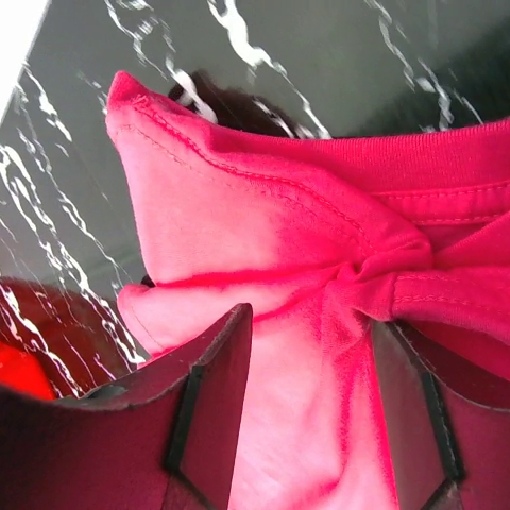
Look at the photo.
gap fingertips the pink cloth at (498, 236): 6.9 cm.
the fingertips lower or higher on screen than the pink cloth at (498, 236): Lower.
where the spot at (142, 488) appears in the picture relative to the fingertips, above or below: Below.
